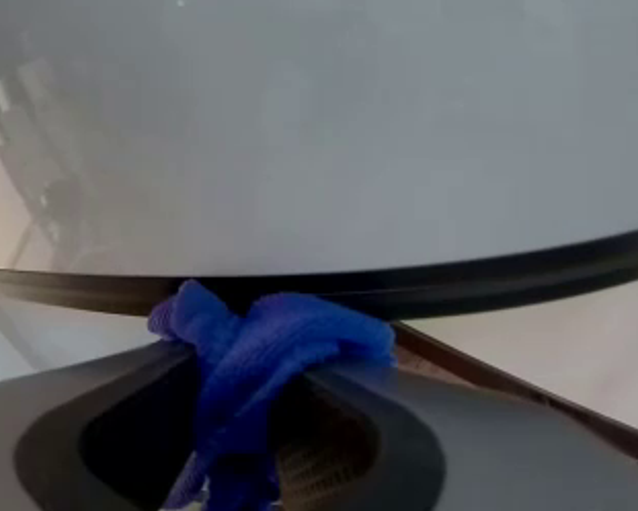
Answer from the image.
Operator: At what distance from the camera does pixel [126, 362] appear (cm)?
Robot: 7.7 cm.
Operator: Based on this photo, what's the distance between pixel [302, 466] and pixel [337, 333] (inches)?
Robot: 1.8 in.
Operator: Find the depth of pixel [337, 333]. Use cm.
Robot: 9.9 cm.
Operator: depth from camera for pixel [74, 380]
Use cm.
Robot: 6.1 cm.
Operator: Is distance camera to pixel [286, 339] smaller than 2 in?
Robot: No.
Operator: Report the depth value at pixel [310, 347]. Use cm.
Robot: 9.6 cm.
